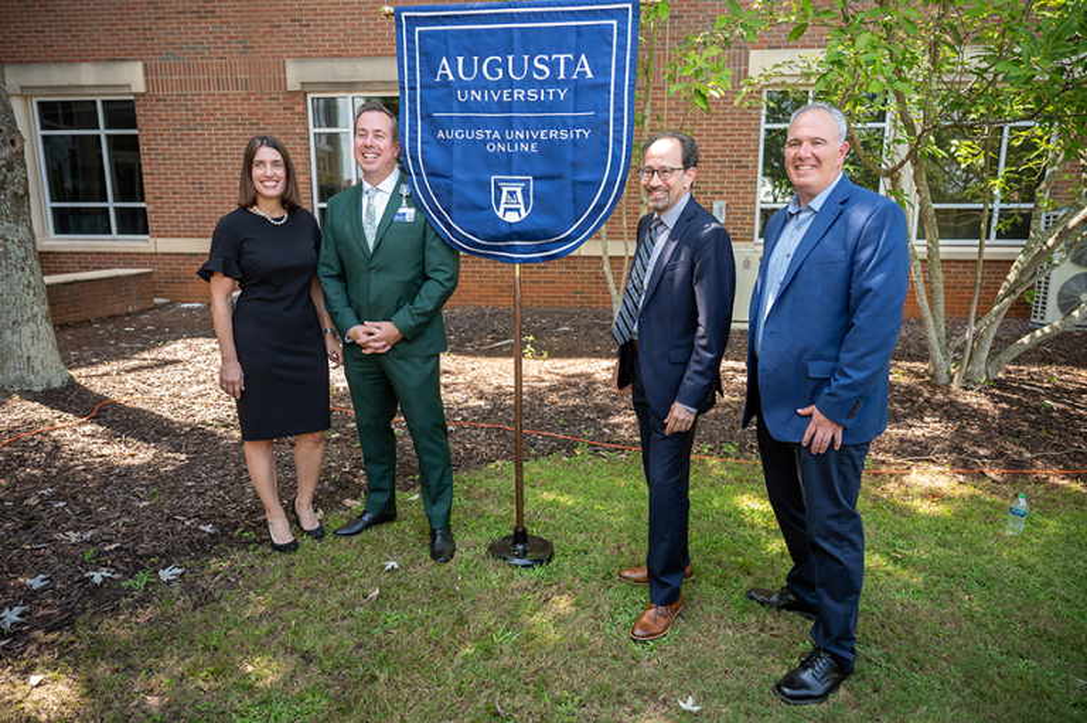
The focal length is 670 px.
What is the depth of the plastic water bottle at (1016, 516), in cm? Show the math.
Endpoints: (1022, 493), (1013, 534)
Physical size ≈ 23.7 cm
Size in pixels = √((1022 − 1013)² + (534 − 493)²) = 42 px
Distance = focal length × physical size / size in pixels = 670 × 23.7 / 42 = 378.1 cm
